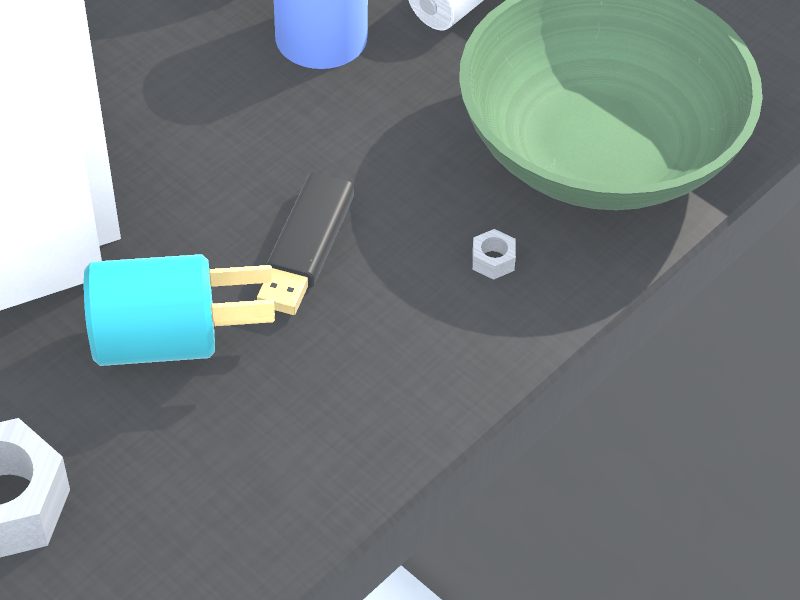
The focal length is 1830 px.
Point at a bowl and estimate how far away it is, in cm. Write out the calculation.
Position in the image: (610, 97)
Endpoints: (465, 105), (760, 105)
Apparent size = 760 - 465 = 295 px
Physical size ≈ 9.1 cm
Distance = focal length · physical size / apparent size = 1830 · 9.1 / 295 = 56.5 cm
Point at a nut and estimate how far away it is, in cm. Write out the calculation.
Position in the image: (497, 245)
Endpoints: (494, 229), (494, 278)
Apparent size = 278 - 229 = 49 px
Physical size ≈ 1.6 cm
Distance = focal length · physical size / apparent size = 1830 · 1.6 / 49 = 59.8 cm
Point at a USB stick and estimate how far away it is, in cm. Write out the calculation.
Position in the image: (306, 240)
Endpoints: (282, 232), (327, 252)
Apparent size = √((327 - 282)² + (252 - 232)²) = 49 px
Physical size ≈ 1.6 cm
Distance = focal length · physical size / apparent size = 1830 · 1.6 / 49 = 59.8 cm
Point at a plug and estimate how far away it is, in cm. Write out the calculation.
Position in the image: (164, 307)
Endpoints: (85, 314), (273, 301)
Apparent size = √((273 - 85)² + (314 - 301)²) = 188 px
Physical size ≈ 5.3 cm
Distance = focal length · physical size / apparent size = 1830 · 5.3 / 188 = 51.6 cm
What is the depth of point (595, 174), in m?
0.58
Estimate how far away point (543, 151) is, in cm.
58.9
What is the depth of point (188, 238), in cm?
56.9
